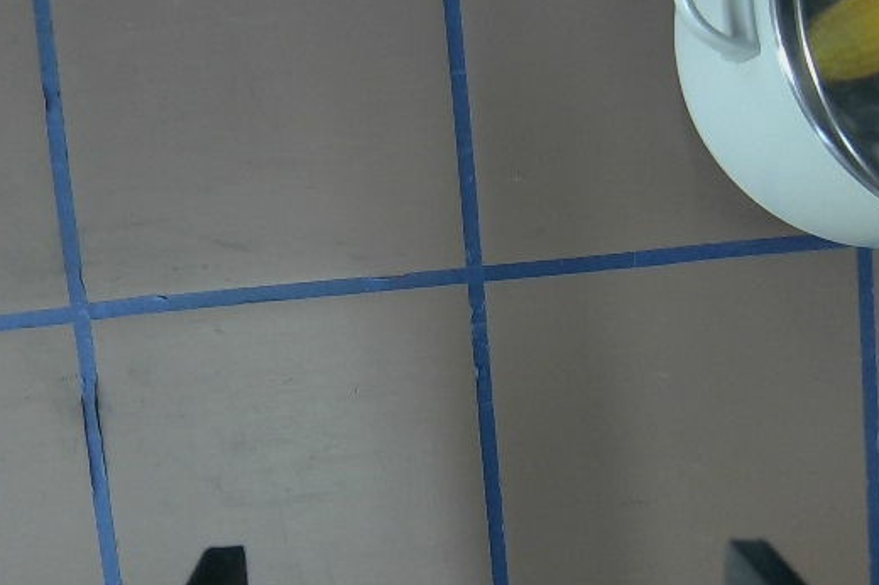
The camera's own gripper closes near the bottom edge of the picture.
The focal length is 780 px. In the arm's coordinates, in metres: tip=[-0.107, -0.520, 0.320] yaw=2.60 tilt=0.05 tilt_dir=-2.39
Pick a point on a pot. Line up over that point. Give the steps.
Pot: at (788, 161)
Going straight down, the gripper lands at: (433, 342)
Gap right in the image ≈ 0.169 m
Gap up in the image ≈ 0.098 m
Image right, in the arm's axes = (cos(yaw), sin(yaw)) = (cos(2.60), sin(2.60)) = (-0.857, 0.516)
Image up, in the arm's axes = (-sin(yaw), cos(yaw)) = (-0.516, -0.857)
Move = gap right × image right + gap up × image up = 0.169 × (-0.857, 0.516) + 0.098 × (-0.516, -0.857) = (-0.195, 0.003) m
Goal = tip + move = (-0.107, -0.520) + (-0.195, 0.003) = (-0.302, -0.517) m
Length of the move = √((-0.195)² + 0.003²) = 0.195 m
Lined up already (within 0.02 m)? 0.195 ≥ 0.02, so no
